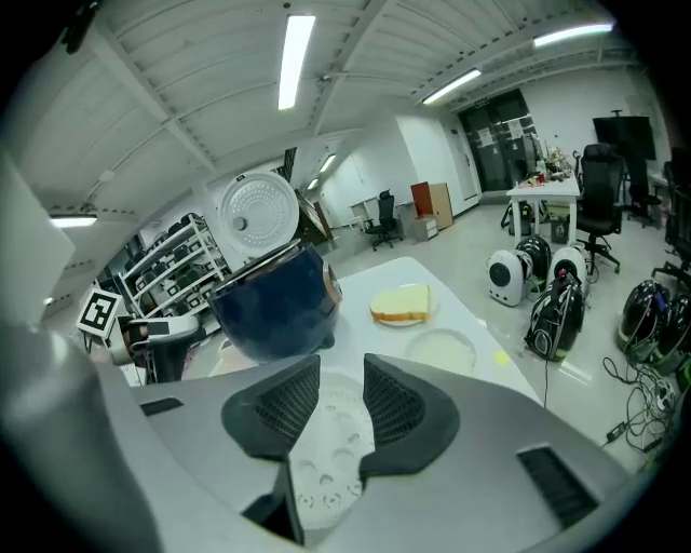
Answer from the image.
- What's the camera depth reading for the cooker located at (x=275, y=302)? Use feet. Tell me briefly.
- The camera is 0.8 ft from the cooker located at (x=275, y=302).
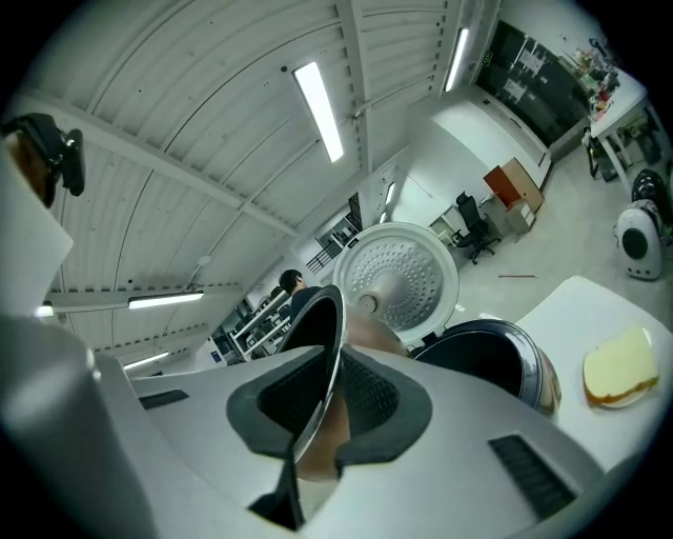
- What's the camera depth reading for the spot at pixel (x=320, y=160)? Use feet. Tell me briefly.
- The camera is 7.1 ft from the spot at pixel (x=320, y=160).
